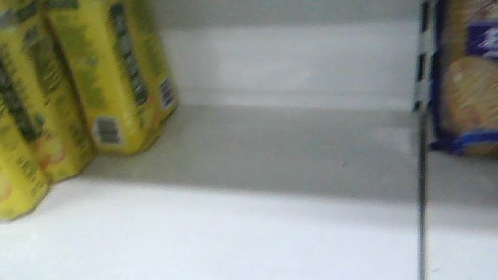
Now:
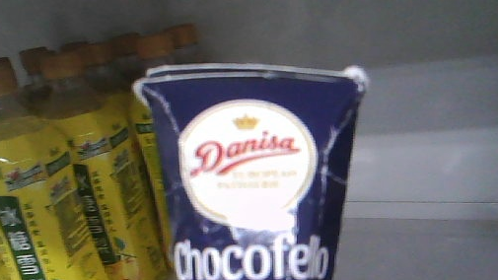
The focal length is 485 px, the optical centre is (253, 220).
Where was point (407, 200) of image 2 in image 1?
[326, 90]
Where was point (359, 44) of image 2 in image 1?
out of view
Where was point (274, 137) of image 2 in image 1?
out of view
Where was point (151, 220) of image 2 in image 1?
[71, 99]
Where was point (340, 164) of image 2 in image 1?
moved
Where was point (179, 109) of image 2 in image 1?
moved
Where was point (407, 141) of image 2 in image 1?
[328, 30]
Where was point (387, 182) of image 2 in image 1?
[307, 72]
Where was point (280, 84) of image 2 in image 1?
moved
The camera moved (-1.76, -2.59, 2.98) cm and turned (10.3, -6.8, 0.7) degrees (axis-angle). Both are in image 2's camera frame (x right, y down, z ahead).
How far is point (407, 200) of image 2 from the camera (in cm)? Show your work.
In image 1: (326, 90)
Lens distortion: small
Corrected for the turn = (326, 90) rotated by (-10.3, 6.8, -0.7) degrees = (382, 177)
Parallax in x = 382 - 407 = -25 px
Pixels from centre = 382 - 253 = 129 px
Depth = (focal length * move right - pixels from centre * move ahead) / parallax = (485 * (-1.76) - 129 * 2.98) / (-25) = (-853.6 - 384.42) / (-25) = -1238.02 / (-25) = 49.5 cm
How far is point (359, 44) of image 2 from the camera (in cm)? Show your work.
In image 1: out of view, so can't triangulate
Depth by eye ≈ 44.3 cm
